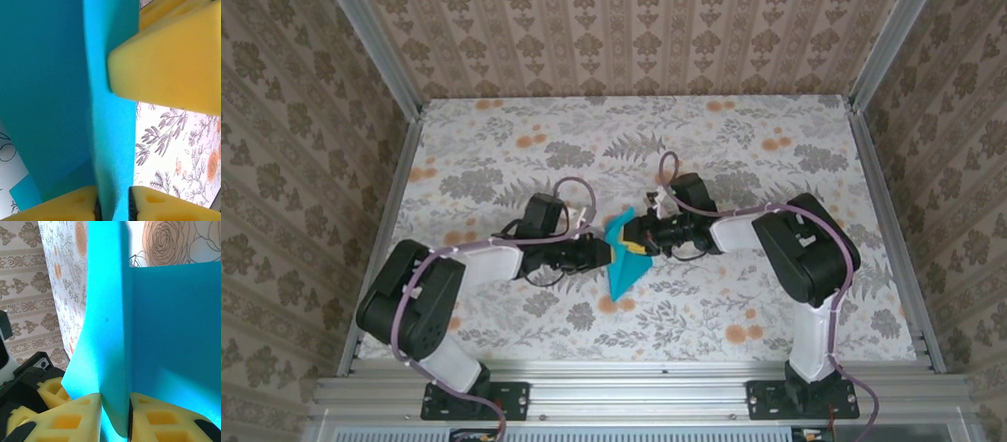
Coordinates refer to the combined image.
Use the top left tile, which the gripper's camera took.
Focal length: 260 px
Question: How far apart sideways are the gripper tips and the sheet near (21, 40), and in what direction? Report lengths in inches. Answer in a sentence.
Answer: The left/right gap between the gripper fingers and the sheet near (21, 40) measures 1.3 inches left.

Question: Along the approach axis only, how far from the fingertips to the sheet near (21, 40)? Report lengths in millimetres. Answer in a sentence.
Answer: The forward offset of the sheet near (21, 40) from the gripper's fingertips along the approach axis is 23 millimetres.

